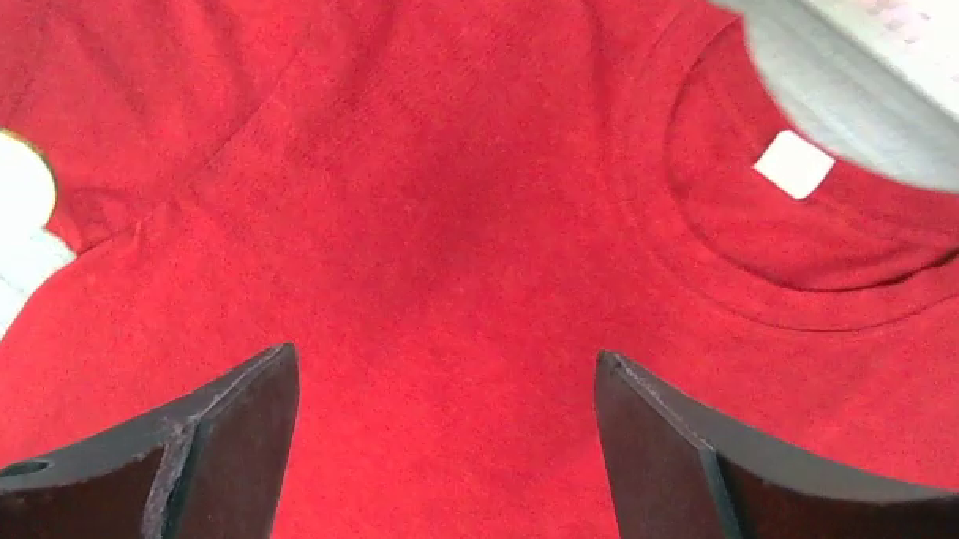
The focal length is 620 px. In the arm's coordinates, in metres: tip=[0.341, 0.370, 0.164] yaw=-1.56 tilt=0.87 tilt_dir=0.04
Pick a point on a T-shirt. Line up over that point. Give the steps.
T-shirt: at (444, 158)
Going straight down, the gripper lands at: (460, 328)
Gap right in the image: about -0.008 m
Gap up in the image: about 0.078 m
Image right, in the arm's axes = (cos(yaw), sin(yaw)) = (cos(-1.56), sin(-1.56)) = (0.011, -1.000)
Image up, in the arm's axes = (-sin(yaw), cos(yaw)) = (1.000, 0.011)
Move = gap right * image right + gap up * image up = -0.008 * (0.011, -1.000) + 0.078 * (1.000, 0.011) = (0.078, 0.009) m
Goal = tip + move = (0.341, 0.370) + (0.078, 0.009) = (0.419, 0.379) m
Length of the move = sqrt(0.078^2 + 0.009^2) = 0.079 m
Lined up already (within 0.02 m)? 0.079 >= 0.02, so no
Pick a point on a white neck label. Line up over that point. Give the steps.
White neck label: at (792, 162)
Going straight down, the gripper lands at: (460, 328)
Gap right in the image: about 0.149 m
Gap up in the image: about 0.076 m
Image right, in the arm's axes = (cos(yaw), sin(yaw)) = (cos(-1.56), sin(-1.56)) = (0.011, -1.000)
Image up, in the arm's axes = (-sin(yaw), cos(yaw)) = (1.000, 0.011)
Move = gap right * image right + gap up * image up = 0.149 * (0.011, -1.000) + 0.076 * (1.000, 0.011) = (0.078, -0.148) m
Goal = tip + move = (0.341, 0.370) + (0.078, -0.148) = (0.419, 0.222) m
Length of the move = sqrt(0.078^2 + (-0.148)^2) = 0.167 m
Lined up already (within 0.02 m)? 0.167 >= 0.02, so no
